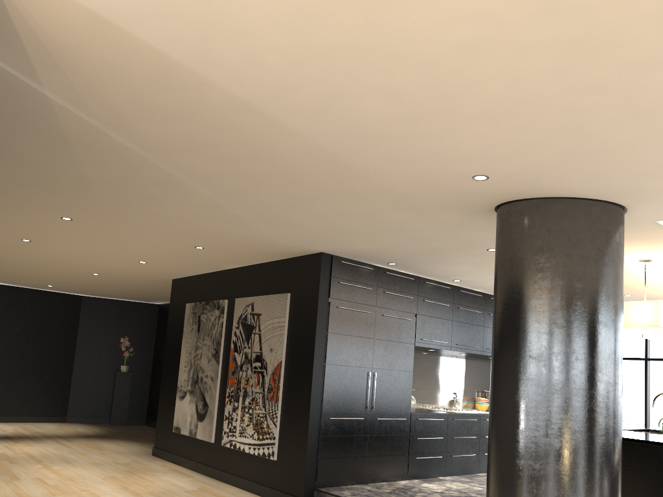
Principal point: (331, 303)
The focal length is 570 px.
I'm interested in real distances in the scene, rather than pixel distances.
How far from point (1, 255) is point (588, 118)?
7.85 metres

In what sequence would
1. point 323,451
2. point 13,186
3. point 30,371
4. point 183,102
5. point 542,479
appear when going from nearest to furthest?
point 183,102 → point 542,479 → point 13,186 → point 323,451 → point 30,371

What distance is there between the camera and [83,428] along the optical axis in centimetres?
1144

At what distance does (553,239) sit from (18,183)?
407cm

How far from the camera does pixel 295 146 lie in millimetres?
3375

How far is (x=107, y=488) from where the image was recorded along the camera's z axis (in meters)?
6.27

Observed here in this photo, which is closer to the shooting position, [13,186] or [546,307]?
[546,307]

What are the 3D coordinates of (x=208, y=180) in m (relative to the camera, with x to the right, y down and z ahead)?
(-0.88, -0.88, 4.10)

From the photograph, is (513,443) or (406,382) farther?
(406,382)

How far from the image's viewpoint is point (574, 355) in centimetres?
378

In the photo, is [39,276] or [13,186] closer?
[13,186]

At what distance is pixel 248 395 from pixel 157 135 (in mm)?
4083

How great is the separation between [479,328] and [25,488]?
19.2 feet

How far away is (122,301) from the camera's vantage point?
1278 cm

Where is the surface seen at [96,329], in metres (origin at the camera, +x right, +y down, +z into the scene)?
(-5.14, 0.57, 12.52)

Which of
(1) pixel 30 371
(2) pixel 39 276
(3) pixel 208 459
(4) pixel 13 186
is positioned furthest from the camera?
(1) pixel 30 371

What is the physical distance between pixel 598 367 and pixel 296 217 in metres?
2.63

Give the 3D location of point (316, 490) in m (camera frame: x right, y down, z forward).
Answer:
(-0.16, 1.96, 5.97)

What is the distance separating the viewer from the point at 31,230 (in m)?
6.21

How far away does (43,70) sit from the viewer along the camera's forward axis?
8.83ft

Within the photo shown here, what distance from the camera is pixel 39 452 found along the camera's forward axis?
8.23 m

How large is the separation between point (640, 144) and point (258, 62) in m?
2.02

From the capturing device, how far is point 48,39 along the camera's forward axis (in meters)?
2.42
